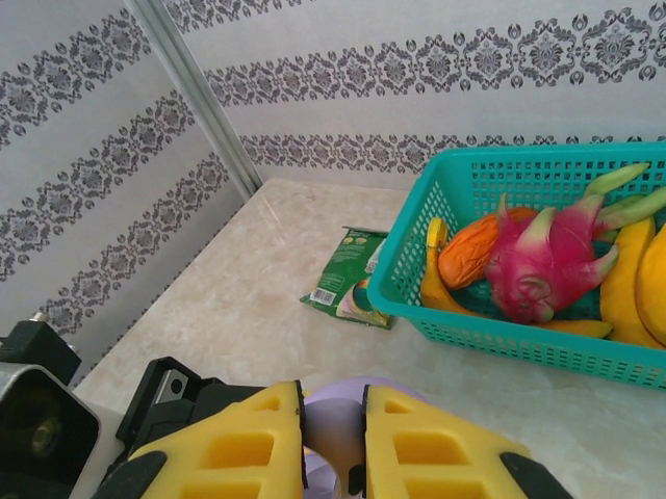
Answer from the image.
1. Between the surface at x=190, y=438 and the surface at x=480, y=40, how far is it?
~505mm
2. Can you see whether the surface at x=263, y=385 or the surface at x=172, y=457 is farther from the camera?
The surface at x=263, y=385
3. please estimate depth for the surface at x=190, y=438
~68mm
